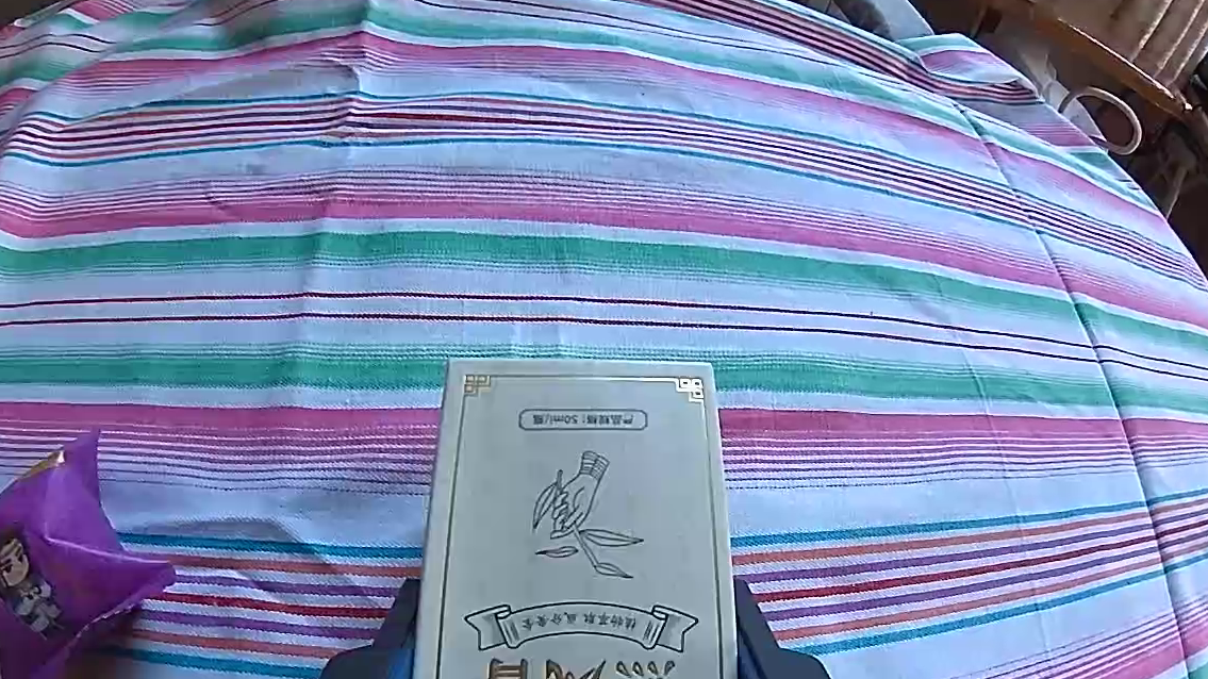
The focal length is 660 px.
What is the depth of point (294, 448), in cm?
15.8
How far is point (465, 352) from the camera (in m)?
0.179
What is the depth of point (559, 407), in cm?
11.8
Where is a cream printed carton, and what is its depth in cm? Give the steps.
Position in the image: (577, 636)
Endpoints: (416, 630), (736, 633)
Size in pixels = √((736 - 416)² + (633 - 630)²) = 320 px
Actual size ≈ 5.1 cm
Depth = focal length · actual size / size in pixels = 660 · 5.1 / 320 = 10.5 cm
